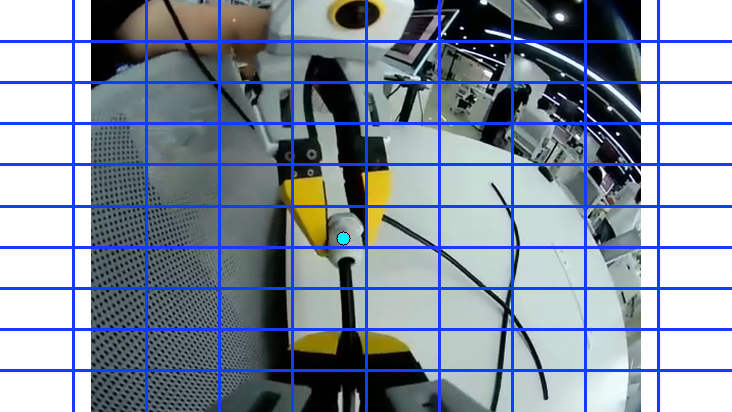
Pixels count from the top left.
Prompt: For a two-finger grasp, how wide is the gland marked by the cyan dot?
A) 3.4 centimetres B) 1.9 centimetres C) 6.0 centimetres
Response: B

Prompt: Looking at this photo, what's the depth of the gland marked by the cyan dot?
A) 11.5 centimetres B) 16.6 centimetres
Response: A

